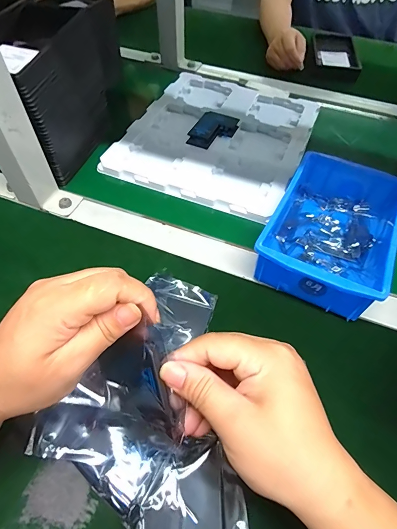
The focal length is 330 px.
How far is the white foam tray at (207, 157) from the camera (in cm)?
54.6
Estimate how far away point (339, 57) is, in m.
0.71
